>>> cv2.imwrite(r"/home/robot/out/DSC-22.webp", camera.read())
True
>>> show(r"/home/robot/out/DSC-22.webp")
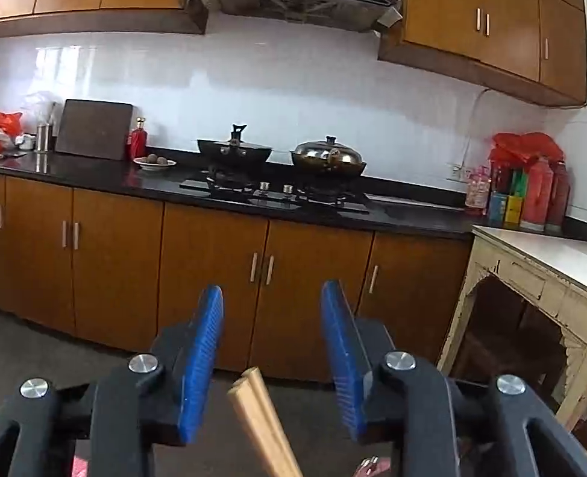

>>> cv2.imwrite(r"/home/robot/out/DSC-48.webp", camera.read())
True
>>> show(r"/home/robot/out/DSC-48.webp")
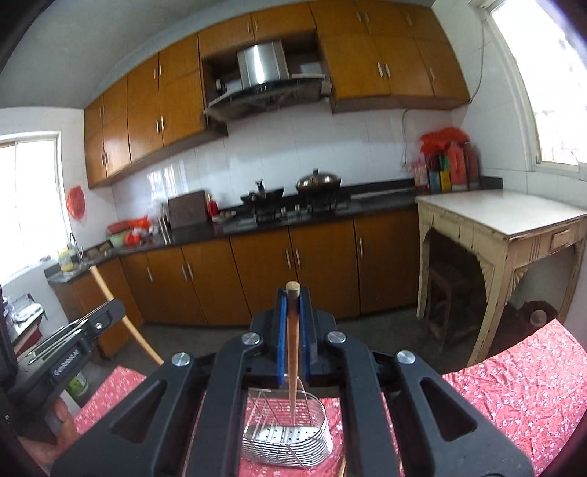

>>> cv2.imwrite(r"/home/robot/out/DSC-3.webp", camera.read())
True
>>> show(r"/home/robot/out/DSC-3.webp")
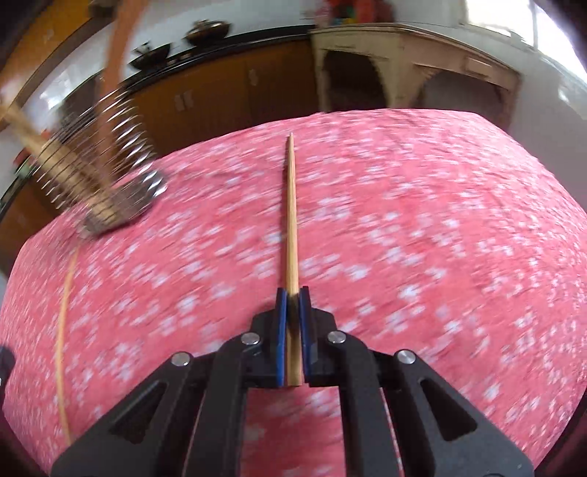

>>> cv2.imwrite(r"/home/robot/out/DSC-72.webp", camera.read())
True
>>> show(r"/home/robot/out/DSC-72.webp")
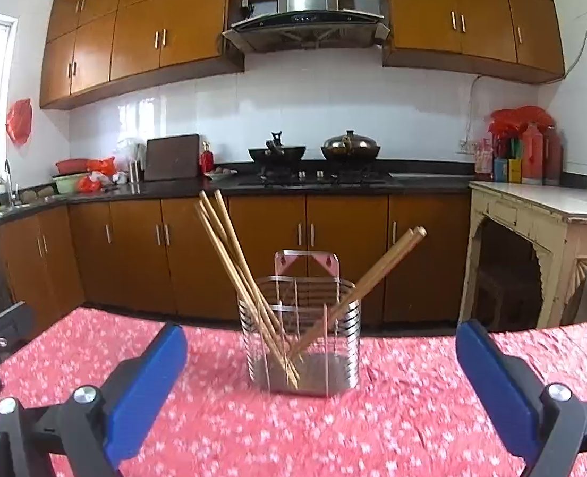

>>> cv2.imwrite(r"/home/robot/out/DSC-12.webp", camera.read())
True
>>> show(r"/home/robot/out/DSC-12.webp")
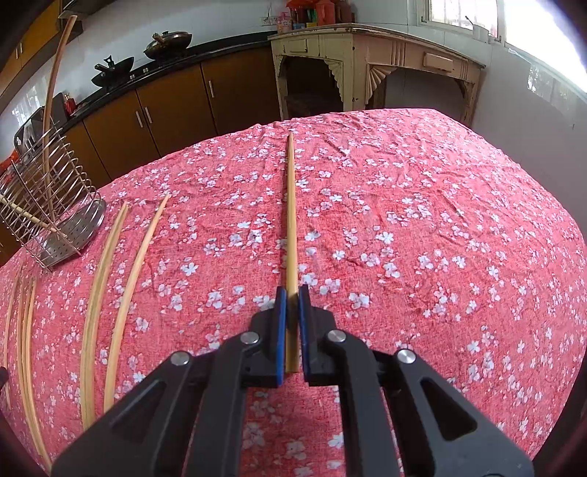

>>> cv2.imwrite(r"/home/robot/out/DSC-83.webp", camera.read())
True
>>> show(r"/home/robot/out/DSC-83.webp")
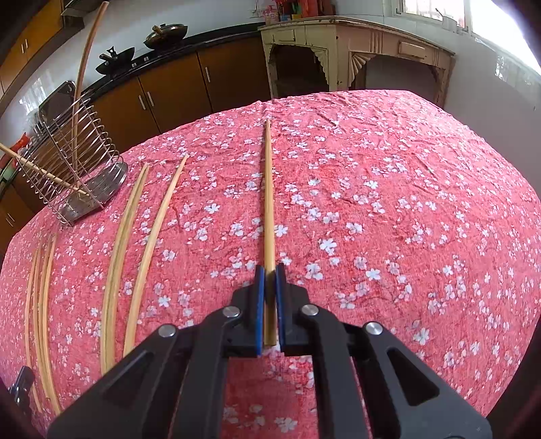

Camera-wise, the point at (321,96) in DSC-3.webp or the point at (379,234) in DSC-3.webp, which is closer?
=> point at (379,234) in DSC-3.webp
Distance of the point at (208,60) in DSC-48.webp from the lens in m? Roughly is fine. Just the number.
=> 1.2
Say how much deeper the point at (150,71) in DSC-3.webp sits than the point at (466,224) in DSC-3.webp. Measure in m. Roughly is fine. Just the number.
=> 0.7
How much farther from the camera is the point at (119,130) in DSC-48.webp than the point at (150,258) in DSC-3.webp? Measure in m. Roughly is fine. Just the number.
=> 1.2
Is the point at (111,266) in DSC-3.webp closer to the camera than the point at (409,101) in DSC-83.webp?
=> Yes.
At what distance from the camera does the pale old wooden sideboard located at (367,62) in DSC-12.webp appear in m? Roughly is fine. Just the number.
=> 0.4
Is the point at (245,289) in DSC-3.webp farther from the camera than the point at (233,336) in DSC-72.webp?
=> No.
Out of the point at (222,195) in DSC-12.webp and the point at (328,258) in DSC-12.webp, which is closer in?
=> point at (328,258) in DSC-12.webp
